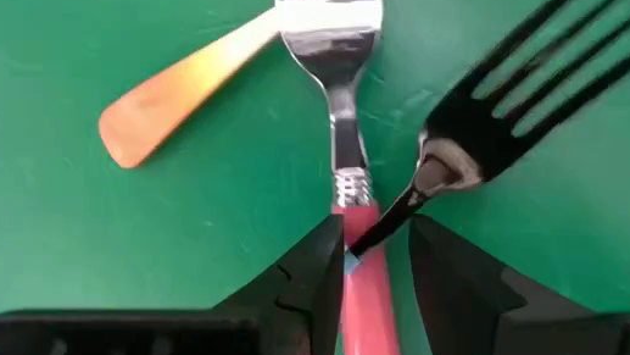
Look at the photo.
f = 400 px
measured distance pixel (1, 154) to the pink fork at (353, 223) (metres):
0.133
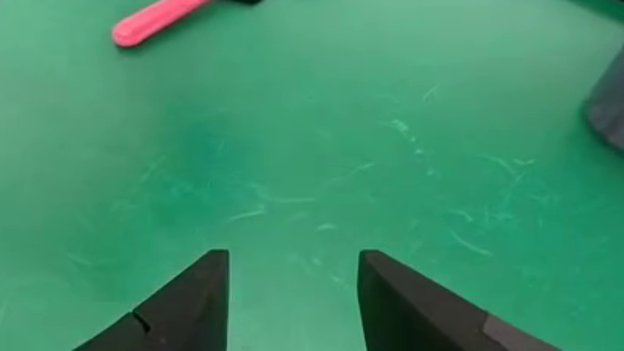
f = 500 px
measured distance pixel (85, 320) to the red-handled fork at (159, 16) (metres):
0.178
